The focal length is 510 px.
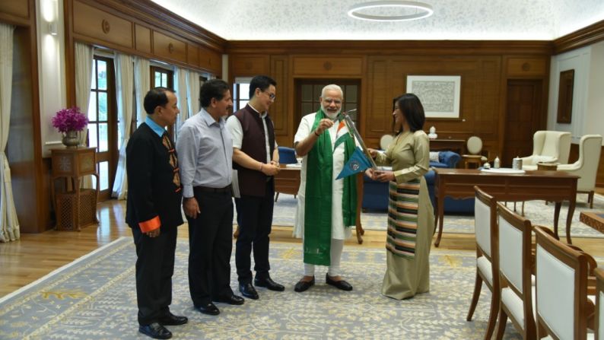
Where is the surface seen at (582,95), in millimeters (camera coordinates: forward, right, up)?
(9695, 5362, 1426)

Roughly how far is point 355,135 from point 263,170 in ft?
2.24

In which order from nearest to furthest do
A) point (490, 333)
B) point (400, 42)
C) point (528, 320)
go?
point (528, 320) < point (490, 333) < point (400, 42)

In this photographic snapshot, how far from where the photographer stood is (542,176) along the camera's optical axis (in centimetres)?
532

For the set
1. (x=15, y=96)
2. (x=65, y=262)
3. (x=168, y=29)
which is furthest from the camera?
(x=168, y=29)

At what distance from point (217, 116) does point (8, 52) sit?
130 inches

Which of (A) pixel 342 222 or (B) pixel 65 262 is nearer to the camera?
(A) pixel 342 222

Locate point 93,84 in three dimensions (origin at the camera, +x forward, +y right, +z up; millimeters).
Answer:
(7172, -2944, 1216)

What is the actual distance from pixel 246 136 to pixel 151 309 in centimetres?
129

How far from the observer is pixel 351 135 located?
3646 mm

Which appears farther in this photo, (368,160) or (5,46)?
(5,46)

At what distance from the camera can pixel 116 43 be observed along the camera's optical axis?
6.93 m

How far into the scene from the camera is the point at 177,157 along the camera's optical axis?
3.05 metres

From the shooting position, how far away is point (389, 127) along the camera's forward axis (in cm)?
1147

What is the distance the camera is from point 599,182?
958cm

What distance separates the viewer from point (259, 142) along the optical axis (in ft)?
11.7

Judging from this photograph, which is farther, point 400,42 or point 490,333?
point 400,42

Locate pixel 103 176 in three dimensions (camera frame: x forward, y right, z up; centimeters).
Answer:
(775, -304, -9)

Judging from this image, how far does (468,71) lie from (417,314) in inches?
354

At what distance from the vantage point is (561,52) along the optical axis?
10742 mm

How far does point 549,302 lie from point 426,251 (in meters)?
1.88

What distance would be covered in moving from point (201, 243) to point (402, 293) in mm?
1483

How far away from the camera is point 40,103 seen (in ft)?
18.2
